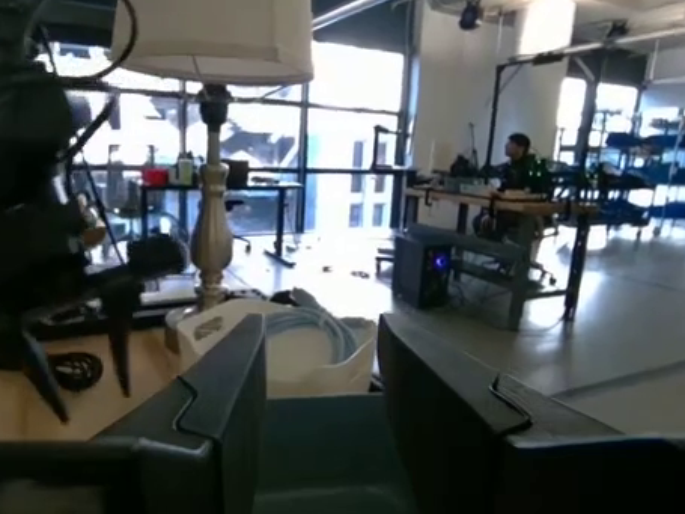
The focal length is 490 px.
Operator: I'd like the distance from the camera to the spot at pixel (630, 48). (in meters) Roughly is fine. Use a full sentence.
Robot: From the lens, the spot at pixel (630, 48) is about 5.6 meters away.
Operator: depth of the spot at pixel (429, 97)
(in meters) Roughly is fine. Use a full sentence.
Robot: From the lens, the spot at pixel (429, 97) is about 5.3 meters away.
Operator: Is the spot at pixel (253, 234) set back farther from the camera than the spot at pixel (648, 397)?
Robot: yes
Operator: how far between the spot at pixel (429, 97) and the spot at pixel (565, 306)
(in meters) Roughly is fine. Use a full sentence.
Robot: distance from the spot at pixel (429, 97) to the spot at pixel (565, 306) is roughly 2.6 meters
Operator: Please compute the straight-line distance between the spot at pixel (319, 348) and the spot at pixel (630, 48). (in meters) Roughly is fine. Use a full sentence.
Robot: The direct distance between the spot at pixel (319, 348) and the spot at pixel (630, 48) works out to 6.4 meters.
